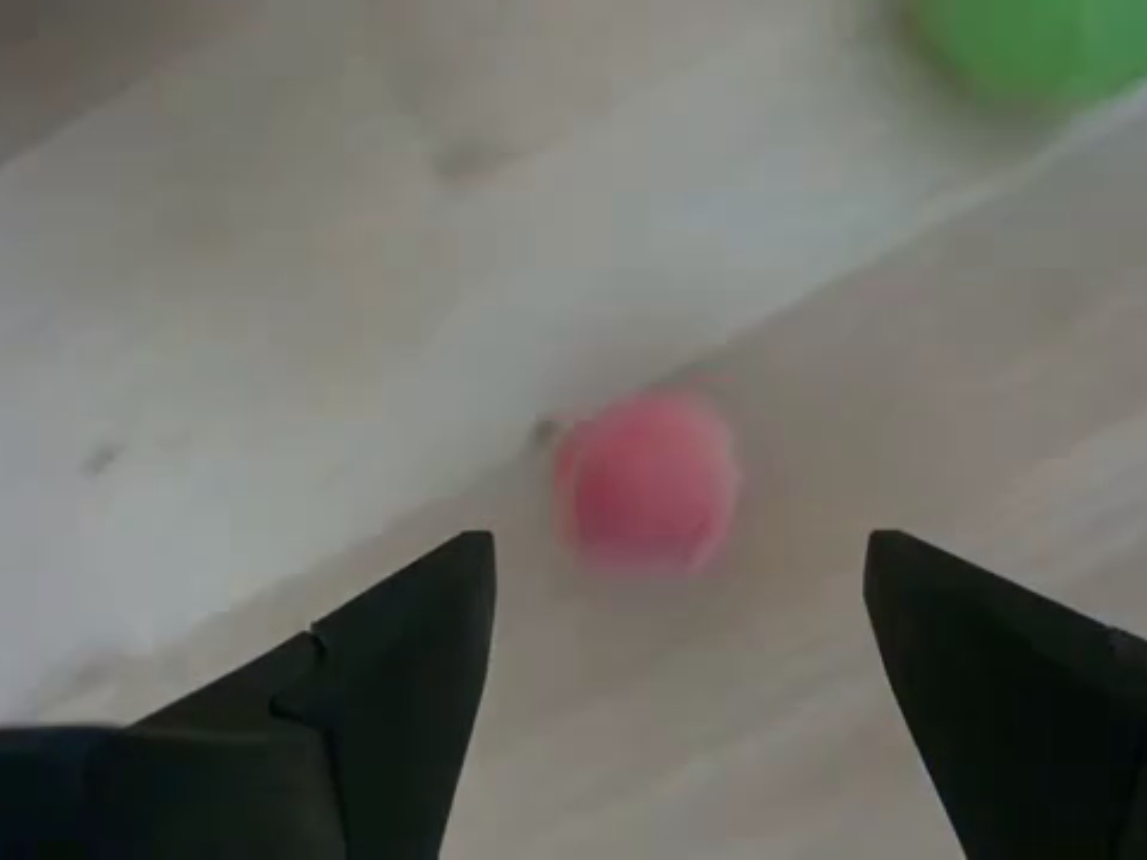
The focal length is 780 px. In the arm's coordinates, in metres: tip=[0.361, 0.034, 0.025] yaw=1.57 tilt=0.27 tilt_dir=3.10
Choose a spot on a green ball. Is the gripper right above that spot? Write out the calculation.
Green ball: pixel (1055, 51)
Going straight down, the gripper lands at: (672, 530)
Error right in the image ≈ 0.053 m
Error up in the image ≈ 0.074 m
Image right, in the arm's axes = (cos(yaw), sin(yaw)) = (cos(1.57), sin(1.57)) = (0.001, 1.000)
Image up, in the arm's axes = (-sin(yaw), cos(yaw)) = (-1.000, 0.001)
Move = error right * image right + error up * image up = 0.053 * (0.001, 1.000) + 0.074 * (-1.000, 0.001) = (-0.074, 0.053) m
Goal = tip + move = (0.361, 0.034) + (-0.074, 0.053) = (0.287, 0.087) m
Length of the move = sqrt((-0.074)^2 + 0.053^2) = 0.091 m
Lined up (within 0.02 m)? 0.091 >= 0.02, so no
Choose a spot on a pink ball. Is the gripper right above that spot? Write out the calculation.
Pink ball: pixel (646, 469)
Going straight down, the gripper lands at: (672, 530)
Error right in the image ≈ -0.005 m
Error up in the image ≈ 0.011 m
Image right, in the arm's axes = (cos(yaw), sin(yaw)) = (cos(1.57), sin(1.57)) = (0.001, 1.000)
Image up, in the arm's axes = (-sin(yaw), cos(yaw)) = (-1.000, 0.001)
Move = error right * image right + error up * image up = -0.005 * (0.001, 1.000) + 0.011 * (-1.000, 0.001) = (-0.011, -0.005) m
Goal = tip + move = (0.361, 0.034) + (-0.011, -0.005) = (0.350, 0.029) m
Length of the move = sqrt((-0.011)^2 + (-0.005)^2) = 0.012 m
Lined up (within 0.02 m)? 0.012 < 0.02, so yes
